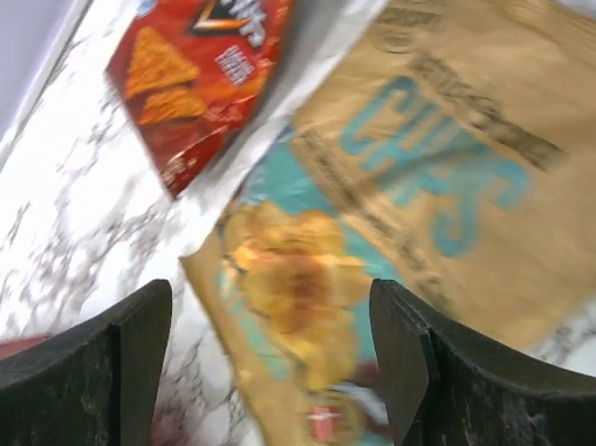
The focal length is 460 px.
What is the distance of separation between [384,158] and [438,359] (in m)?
0.186

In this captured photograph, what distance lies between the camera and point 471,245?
0.722ft

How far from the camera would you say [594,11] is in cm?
24.0

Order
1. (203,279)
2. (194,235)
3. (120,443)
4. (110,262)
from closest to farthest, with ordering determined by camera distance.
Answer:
1. (120,443)
2. (203,279)
3. (194,235)
4. (110,262)

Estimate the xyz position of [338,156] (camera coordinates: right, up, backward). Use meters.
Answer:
(0.024, 0.039, -0.273)

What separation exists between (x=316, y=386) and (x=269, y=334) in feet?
0.150

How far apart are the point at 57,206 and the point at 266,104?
287mm

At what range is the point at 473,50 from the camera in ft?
0.808

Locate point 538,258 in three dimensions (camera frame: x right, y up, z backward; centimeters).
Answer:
(10.8, -1.6, -20.7)

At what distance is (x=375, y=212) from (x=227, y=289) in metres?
0.115

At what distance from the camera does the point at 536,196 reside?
22.0cm

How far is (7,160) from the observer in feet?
1.829

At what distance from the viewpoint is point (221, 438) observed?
36.9 cm

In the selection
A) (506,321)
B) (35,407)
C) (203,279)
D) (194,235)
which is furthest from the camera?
(194,235)

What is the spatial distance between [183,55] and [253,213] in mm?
155

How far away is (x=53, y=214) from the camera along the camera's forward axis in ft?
1.644

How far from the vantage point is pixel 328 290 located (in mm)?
262

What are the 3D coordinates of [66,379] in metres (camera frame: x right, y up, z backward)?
(-0.039, -0.026, -0.076)

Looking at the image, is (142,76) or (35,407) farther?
(142,76)

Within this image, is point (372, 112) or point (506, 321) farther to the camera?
point (372, 112)

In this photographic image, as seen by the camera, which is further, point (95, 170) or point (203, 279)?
point (95, 170)

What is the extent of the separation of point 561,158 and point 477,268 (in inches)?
2.74

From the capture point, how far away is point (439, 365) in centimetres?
8.6
